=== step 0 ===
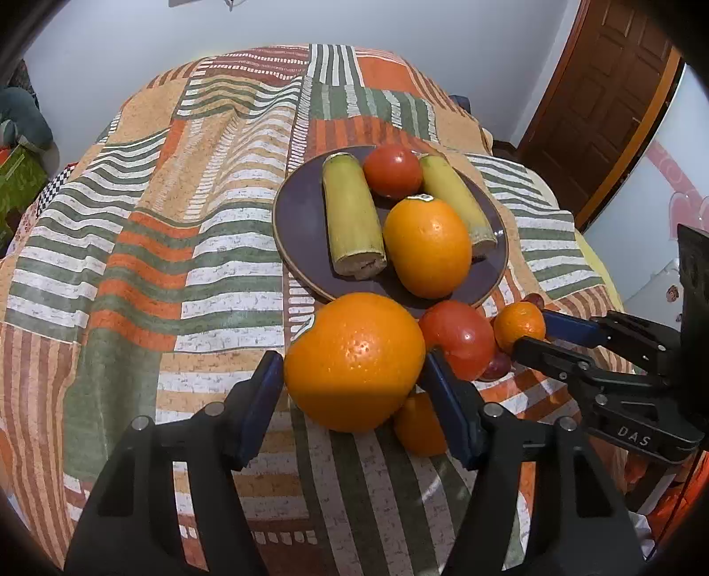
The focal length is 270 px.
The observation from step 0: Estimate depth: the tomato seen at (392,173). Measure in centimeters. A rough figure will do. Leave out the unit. 20
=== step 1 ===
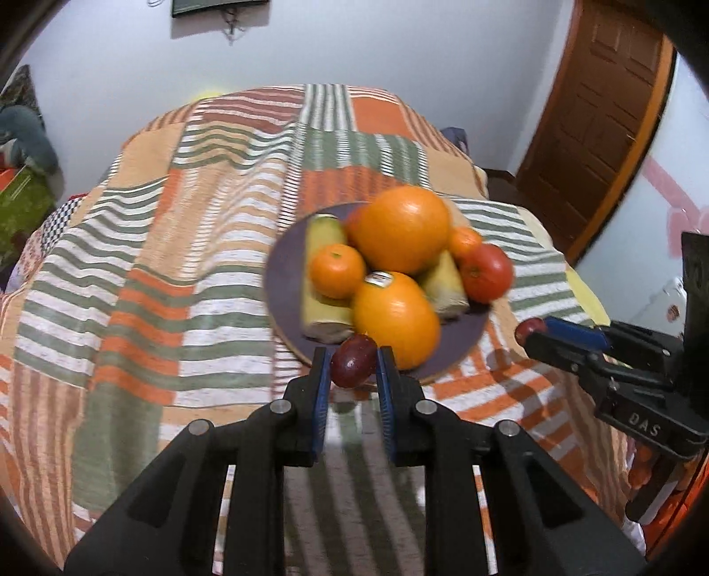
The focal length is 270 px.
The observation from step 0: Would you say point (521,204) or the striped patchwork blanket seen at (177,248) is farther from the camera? point (521,204)
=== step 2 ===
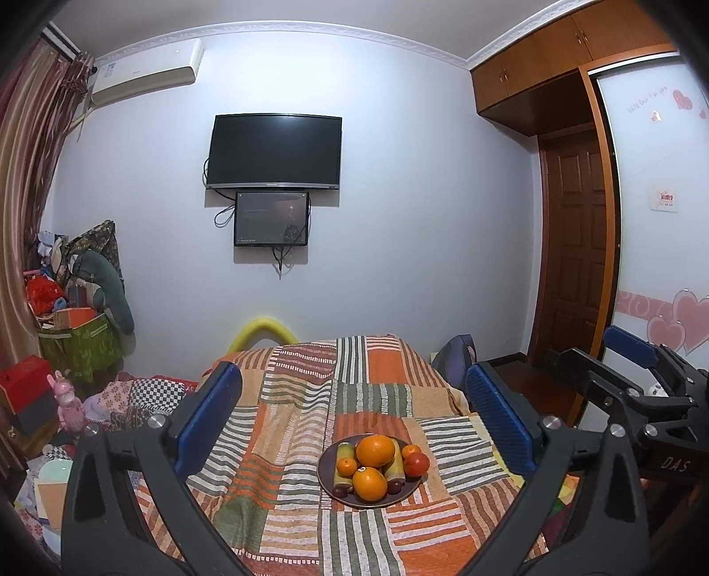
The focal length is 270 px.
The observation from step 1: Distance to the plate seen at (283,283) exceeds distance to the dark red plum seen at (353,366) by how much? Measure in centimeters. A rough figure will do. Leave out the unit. 9
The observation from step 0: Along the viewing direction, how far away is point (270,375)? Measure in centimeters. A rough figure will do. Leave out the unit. 10
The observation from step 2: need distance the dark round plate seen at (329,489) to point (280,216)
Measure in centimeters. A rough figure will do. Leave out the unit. 126
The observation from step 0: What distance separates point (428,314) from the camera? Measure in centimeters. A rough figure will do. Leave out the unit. 14
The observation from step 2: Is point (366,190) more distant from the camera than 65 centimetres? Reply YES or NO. YES.
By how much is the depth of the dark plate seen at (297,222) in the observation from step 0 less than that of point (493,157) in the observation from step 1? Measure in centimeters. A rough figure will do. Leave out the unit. 151
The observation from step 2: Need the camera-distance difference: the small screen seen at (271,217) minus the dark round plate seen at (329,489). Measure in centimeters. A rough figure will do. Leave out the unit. 97
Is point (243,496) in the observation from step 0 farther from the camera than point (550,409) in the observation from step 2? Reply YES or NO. NO.
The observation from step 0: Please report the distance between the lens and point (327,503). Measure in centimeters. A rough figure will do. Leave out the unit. 10
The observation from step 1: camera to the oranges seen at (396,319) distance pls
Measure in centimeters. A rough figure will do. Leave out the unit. 15
